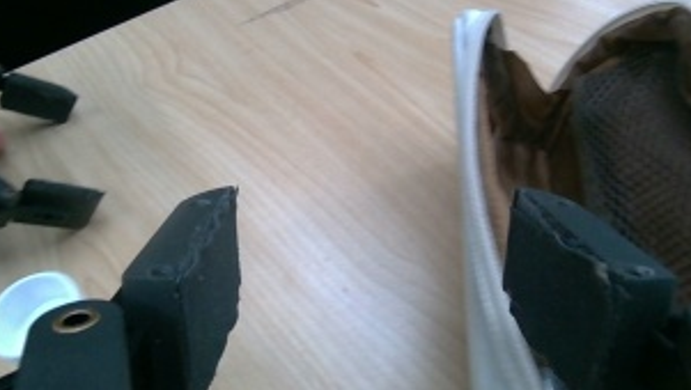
depth check: the spot at x=350, y=228 beyond the spot at x=485, y=331?
yep

Please tell me the depth of the spot at x=614, y=271 as seen from the camera. (Unit: cm)
7.1 cm.

Which sits in front relative to the camera, the spot at x=223, y=320 or the spot at x=377, y=74?
I'd say the spot at x=223, y=320.

Where along the depth axis is the spot at x=182, y=180, counting from the camera? (Unit: cm)
Close to 29.0 cm.

